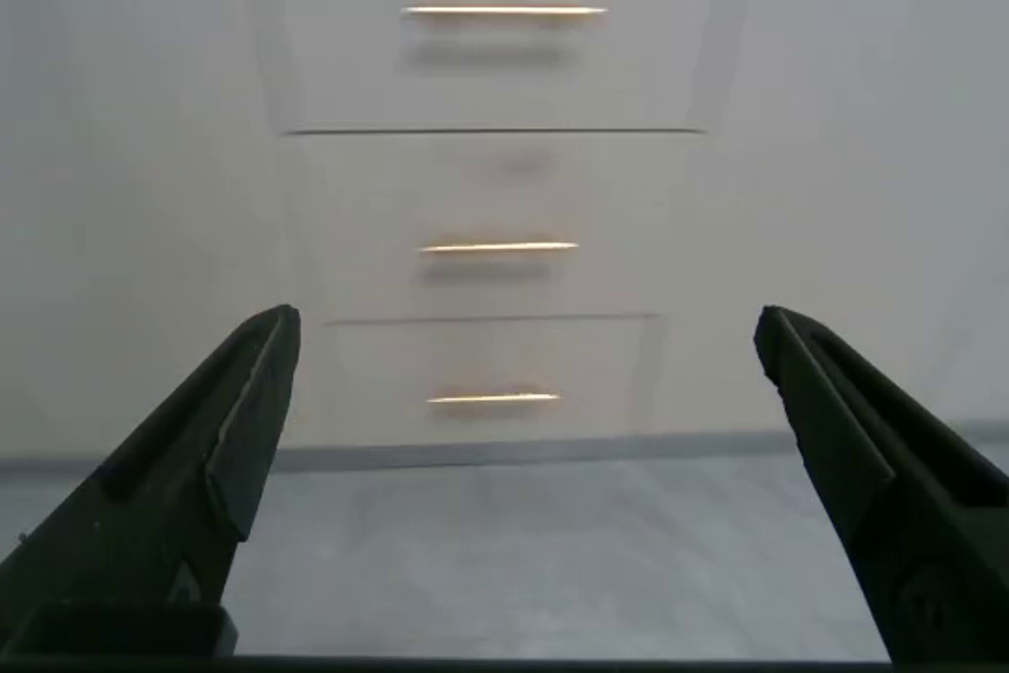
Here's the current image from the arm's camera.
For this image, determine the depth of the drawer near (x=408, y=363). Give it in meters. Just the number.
0.813
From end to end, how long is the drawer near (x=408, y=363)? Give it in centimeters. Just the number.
42.7
